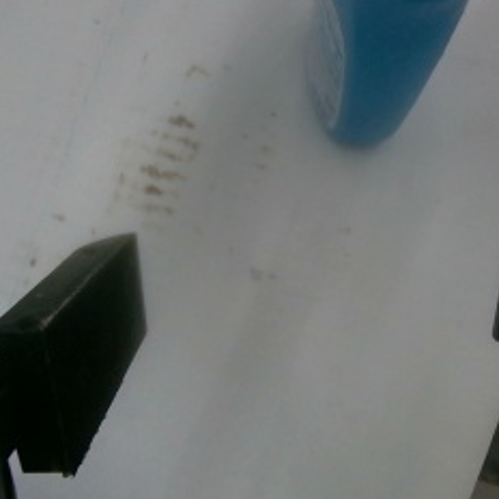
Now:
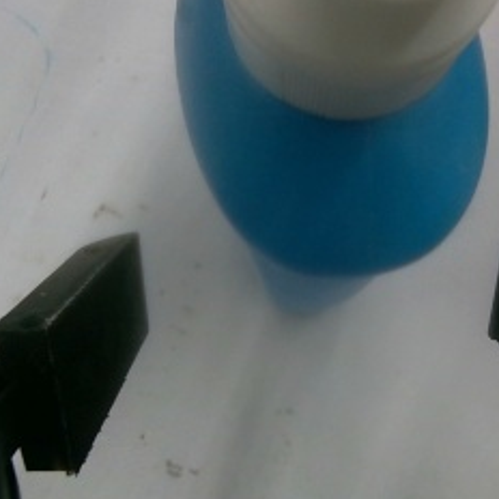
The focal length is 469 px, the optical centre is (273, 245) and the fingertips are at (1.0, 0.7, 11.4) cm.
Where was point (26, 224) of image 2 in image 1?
[131, 83]
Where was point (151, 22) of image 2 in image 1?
out of view
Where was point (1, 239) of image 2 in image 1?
[111, 95]
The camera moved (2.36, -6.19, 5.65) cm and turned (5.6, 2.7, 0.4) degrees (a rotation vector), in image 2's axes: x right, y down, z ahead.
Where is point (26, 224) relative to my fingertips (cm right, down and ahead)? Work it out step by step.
Same point in image 1: (131, 83)
Lens distortion: small
Corrected for the turn = (131, 83) rotated by (-5.6, -2.7, -0.4) degrees = (110, 132)
Parallax in y = 132 − 224 = -92 px
Pixels from centre = 132 − 245 = -113 px
Depth = (focal length × move down − pixels from centre × move ahead) ÷ parallax = (469 × (-6.19) − (-113) × 5.65) ÷ (-92) = (-2903.11 − (-638.45)) ÷ (-92) = -2264.66 ÷ (-92) = 24.6 cm
Right of the camera = (x − centre x) × depth ÷ focal length = (26 − 273) × 24.6 ÷ 469 = -13.0 cm
Down from the camera = (y − centre y) × depth ÷ focal length = (224 − 245) × 24.6 ÷ 469 = -1.1 cm
From the fingertips = (right, down, depth) − fingertips = (-13.0, -1.1, 24.6) − (1.0, 0.7, 11.4) = (-14.0, -1.8, 13.2) cm
Would the fingertips close on that exact spot? no
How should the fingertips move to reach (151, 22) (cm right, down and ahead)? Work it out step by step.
Same point in image 1: out of view, so can't triangulate
Depth by eye ≈ 25.3 cm
Right of the camera ≈ -6.6 cm
Down from the camera ≈ -12.2 cm
From the fingertips = (right, down, depth) − fingertips = (-6.6, -12.2, 25.3) − (1.0, 0.7, 11.4) = (-7.6, -12.9, 13.9) cm
Would the fingertips close on that exact spot? no
